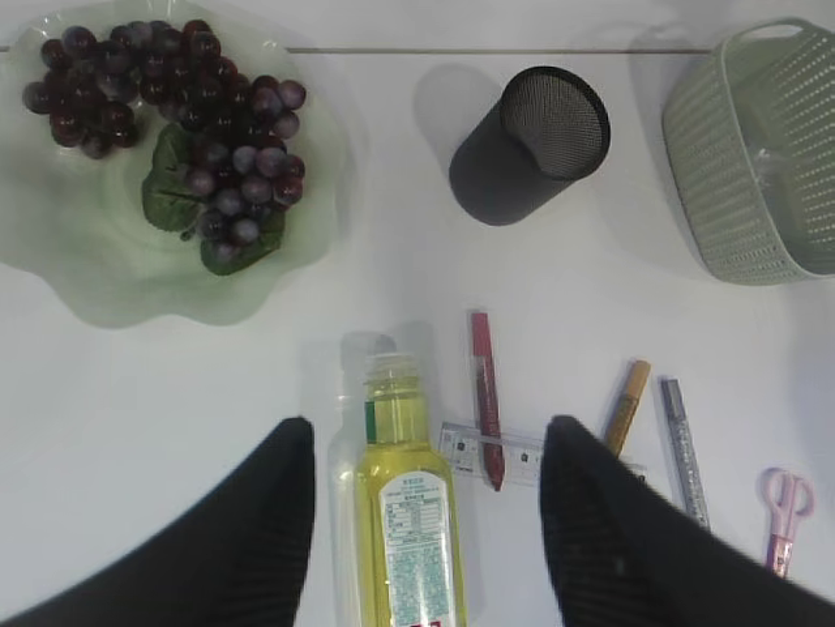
The sideways and vertical offset from the gripper's axis to the bottle is 1.0 cm left and 19.6 cm down.
The gap between the jaw tips and the plate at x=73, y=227 is about 37.9 cm.
Only counting the approach direction, the bottle is forward of the fingertip plane by 20.9 cm.
